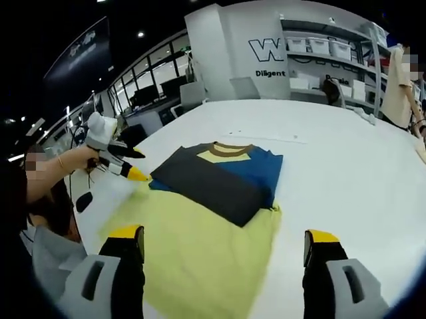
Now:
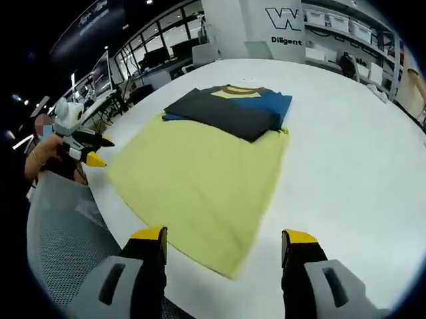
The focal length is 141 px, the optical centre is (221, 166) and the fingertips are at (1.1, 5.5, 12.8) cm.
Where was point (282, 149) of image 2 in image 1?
[273, 233]
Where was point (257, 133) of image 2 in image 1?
[247, 216]
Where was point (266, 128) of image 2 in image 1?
[257, 209]
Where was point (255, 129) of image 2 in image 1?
[244, 212]
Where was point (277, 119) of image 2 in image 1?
[268, 195]
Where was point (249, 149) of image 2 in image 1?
[239, 235]
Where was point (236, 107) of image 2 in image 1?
[224, 177]
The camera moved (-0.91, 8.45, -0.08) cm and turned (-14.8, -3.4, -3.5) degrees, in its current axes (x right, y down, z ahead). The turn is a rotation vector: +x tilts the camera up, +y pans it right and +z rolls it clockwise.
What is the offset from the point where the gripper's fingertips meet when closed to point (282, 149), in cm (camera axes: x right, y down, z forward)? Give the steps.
In image 1: (273, 233)
Lens distortion: too large to triangulate
Depth ≈ 20.9 cm
Right of the camera ≈ 9.8 cm
Down from the camera ≈ -2.8 cm
Offset = (right, down, depth) - fingertips = (9.8, -2.8, 20.9) - (1.1, 5.5, 12.8) = (8.7, -8.3, 8.1) cm
Between the fingers? no
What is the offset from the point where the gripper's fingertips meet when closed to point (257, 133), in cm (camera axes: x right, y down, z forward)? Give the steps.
In image 1: (247, 216)
Lens distortion: too large to triangulate
Depth ≈ 23.2 cm
Right of the camera ≈ 6.3 cm
Down from the camera ≈ -5.8 cm
Offset = (right, down, depth) - fingertips = (6.3, -5.8, 23.2) - (1.1, 5.5, 12.8) = (5.2, -11.3, 10.4) cm
Between the fingers? no
